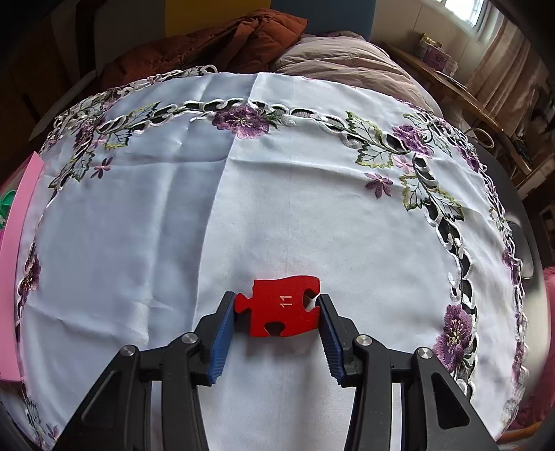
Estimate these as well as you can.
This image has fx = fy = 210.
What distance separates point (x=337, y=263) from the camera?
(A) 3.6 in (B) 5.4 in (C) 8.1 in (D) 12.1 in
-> B
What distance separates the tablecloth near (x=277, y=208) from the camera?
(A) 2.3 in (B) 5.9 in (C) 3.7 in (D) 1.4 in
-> B
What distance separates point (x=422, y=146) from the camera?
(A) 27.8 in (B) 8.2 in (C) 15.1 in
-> B
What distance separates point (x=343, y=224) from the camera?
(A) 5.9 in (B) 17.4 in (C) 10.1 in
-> A
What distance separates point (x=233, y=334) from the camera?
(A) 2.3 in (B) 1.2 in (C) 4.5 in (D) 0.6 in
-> C
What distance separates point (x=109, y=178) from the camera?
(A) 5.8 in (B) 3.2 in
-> A
